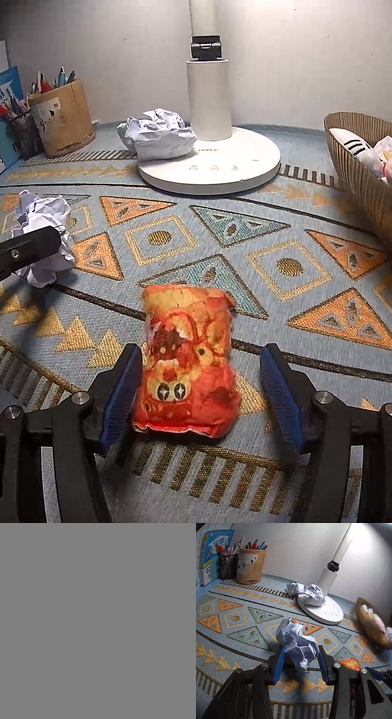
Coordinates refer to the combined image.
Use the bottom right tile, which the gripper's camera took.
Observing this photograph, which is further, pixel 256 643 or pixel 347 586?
pixel 347 586

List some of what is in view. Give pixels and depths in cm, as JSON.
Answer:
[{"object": "featherlight crumpled paper ball", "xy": [296, 642], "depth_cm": 11.6}]

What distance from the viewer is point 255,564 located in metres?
0.226

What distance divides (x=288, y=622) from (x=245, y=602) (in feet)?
0.488

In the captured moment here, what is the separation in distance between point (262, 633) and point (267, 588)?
0.176 m

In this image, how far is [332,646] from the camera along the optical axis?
18.4 cm

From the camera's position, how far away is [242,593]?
0.227 meters

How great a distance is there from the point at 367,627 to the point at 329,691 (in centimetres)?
21.9

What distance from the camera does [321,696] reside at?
0.103 m

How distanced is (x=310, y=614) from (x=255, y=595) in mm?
156

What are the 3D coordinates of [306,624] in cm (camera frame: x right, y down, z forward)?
(2.8, 0.7, 21.1)

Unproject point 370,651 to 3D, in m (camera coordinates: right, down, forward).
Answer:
(0.243, 0.096, 0.208)

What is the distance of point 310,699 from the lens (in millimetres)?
98

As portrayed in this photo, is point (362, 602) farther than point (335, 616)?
Yes

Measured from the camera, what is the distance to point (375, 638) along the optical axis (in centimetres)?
19.5

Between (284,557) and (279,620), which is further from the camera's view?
(284,557)

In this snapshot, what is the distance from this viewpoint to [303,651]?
10.8 centimetres

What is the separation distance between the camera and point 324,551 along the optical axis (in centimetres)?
24.4
